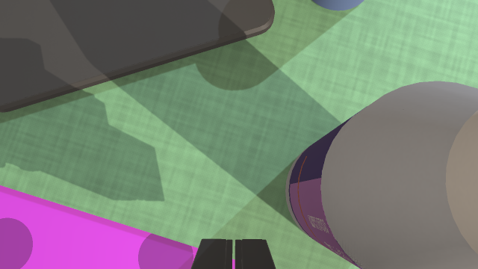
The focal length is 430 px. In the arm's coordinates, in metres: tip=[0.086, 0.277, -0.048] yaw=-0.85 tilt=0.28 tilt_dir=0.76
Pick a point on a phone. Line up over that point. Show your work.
Phone: at (110, 39)
Spot straight below the gripper: (235, 249)
Error right in the image: about -0.059 m
Error up in the image: about 0.097 m
Image right, in the arm's axes = (cos(yaw), sin(yaw)) = (cos(-0.85), sin(-0.85)) = (0.660, -0.751)
Image up, in the arm's axes = (-sin(yaw), cos(yaw)) = (0.751, 0.660)
Move = error right * image right + error up * image up = -0.059 * (0.660, -0.751) + 0.097 * (0.751, 0.660) = (0.034, 0.108) m
New position = tip + move = (0.086, 0.277) + (0.034, 0.108) = (0.120, 0.385) m
Distance to move = sqrt(0.034^2 + 0.108^2) = 0.113 m
Lined up before moving (within 0.02 m)? 0.113 >= 0.02, so no
